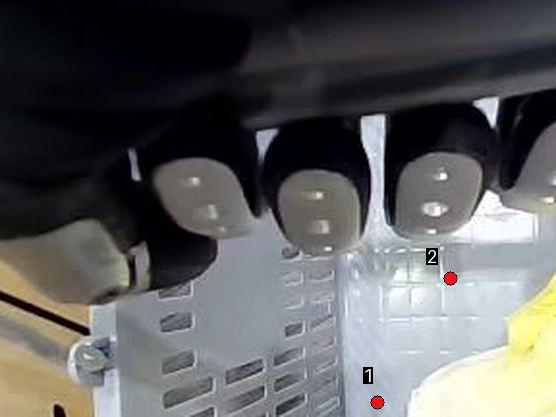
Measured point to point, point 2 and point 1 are 0.09 metres apart.
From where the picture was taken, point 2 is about 0.35 metres away.
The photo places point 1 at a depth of 0.36 metres.
